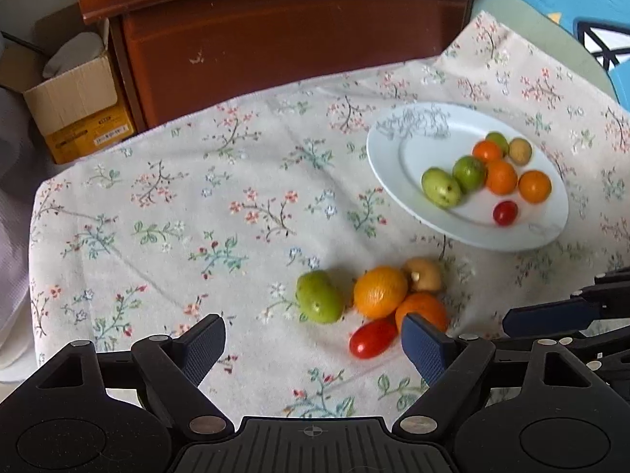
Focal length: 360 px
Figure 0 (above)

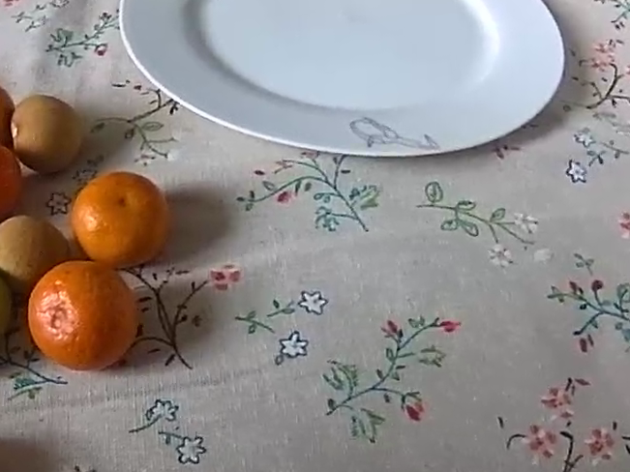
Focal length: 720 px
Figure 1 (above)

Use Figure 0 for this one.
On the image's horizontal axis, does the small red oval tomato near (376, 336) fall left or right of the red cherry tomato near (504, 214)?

left

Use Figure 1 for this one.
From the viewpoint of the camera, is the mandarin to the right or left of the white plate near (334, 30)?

left

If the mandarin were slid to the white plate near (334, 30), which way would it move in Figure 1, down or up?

up

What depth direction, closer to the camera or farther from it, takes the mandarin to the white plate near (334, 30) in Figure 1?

farther

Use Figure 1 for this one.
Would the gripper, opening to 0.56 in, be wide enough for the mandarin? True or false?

false

